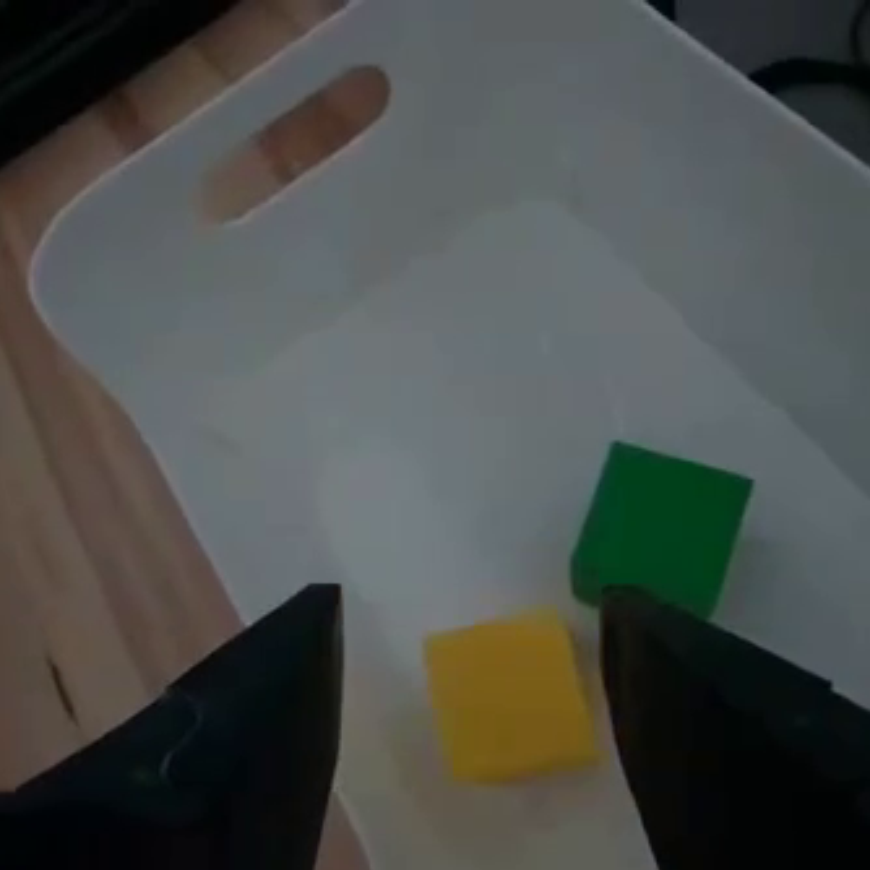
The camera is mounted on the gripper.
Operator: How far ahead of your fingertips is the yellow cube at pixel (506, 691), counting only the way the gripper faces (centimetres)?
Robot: 5 centimetres
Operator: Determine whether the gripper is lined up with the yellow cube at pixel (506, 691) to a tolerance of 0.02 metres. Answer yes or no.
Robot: no
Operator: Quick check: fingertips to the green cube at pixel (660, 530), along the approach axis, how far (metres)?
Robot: 0.06 metres
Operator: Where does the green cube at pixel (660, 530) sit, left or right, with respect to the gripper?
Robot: right
